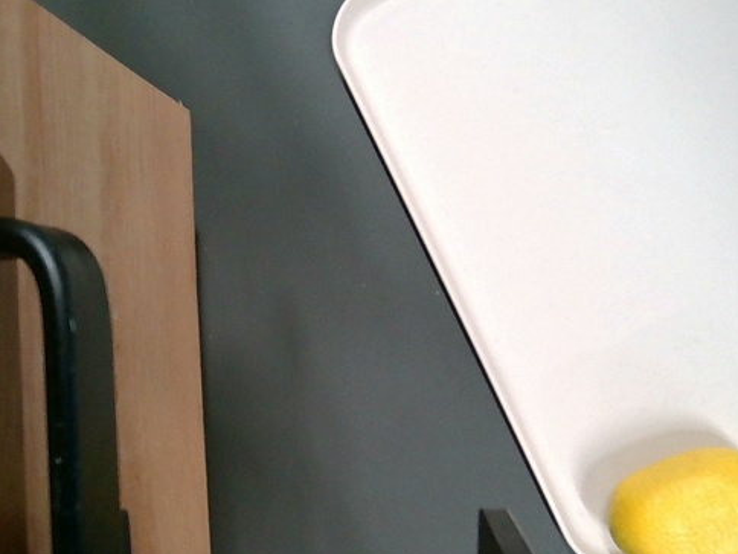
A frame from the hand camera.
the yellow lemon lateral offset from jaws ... right by 18.7 cm
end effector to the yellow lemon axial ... 12.4 cm
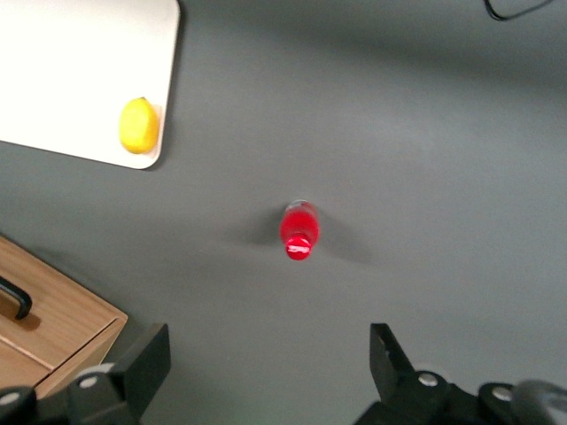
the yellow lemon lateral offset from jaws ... left by 20.9 cm
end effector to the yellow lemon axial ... 35.7 cm
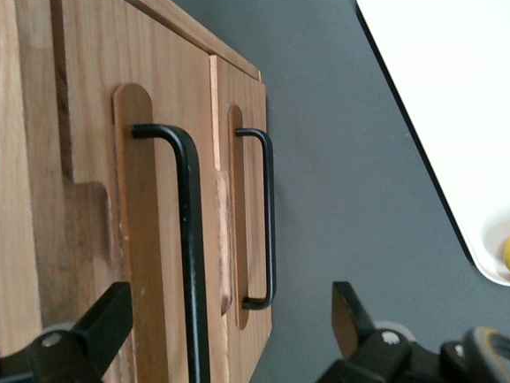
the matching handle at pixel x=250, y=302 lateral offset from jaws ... right by 1.0 cm
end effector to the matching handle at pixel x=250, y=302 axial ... 15.5 cm
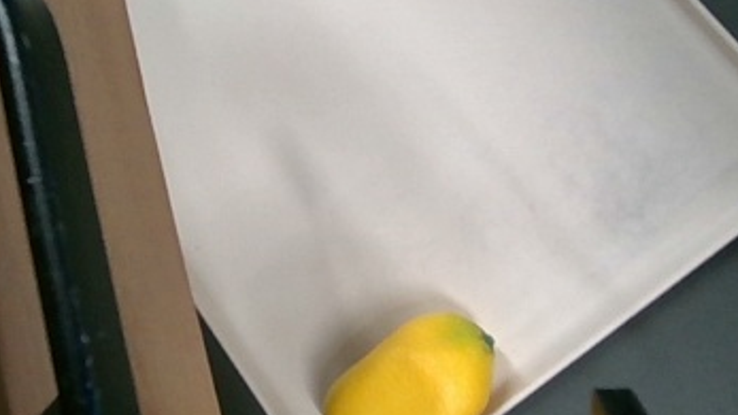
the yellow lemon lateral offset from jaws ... right by 1.9 cm
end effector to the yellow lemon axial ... 17.2 cm
